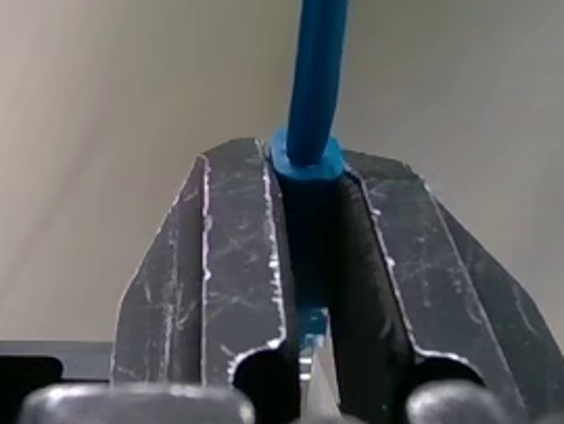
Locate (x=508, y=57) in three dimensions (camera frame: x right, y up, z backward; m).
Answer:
(0.041, 0.028, -0.151)

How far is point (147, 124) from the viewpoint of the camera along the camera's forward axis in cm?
22.2

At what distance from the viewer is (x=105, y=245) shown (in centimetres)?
21.3

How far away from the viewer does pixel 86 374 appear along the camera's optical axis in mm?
143

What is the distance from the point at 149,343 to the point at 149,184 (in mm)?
148

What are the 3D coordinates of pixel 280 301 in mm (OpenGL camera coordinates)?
(0, -7, -67)

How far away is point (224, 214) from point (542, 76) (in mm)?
88

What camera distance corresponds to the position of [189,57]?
0.220 meters

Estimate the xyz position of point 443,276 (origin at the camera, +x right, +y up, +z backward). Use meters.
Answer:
(0.014, -0.005, -0.072)

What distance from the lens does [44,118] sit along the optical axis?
0.258m

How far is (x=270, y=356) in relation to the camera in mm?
63

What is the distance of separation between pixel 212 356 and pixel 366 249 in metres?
0.021

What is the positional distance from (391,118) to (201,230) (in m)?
0.099

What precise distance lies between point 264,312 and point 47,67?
22.5 cm

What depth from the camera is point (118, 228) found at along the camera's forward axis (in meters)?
0.213

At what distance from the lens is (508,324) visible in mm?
69

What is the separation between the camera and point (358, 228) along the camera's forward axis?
7.9 cm

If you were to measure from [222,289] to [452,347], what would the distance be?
19 millimetres
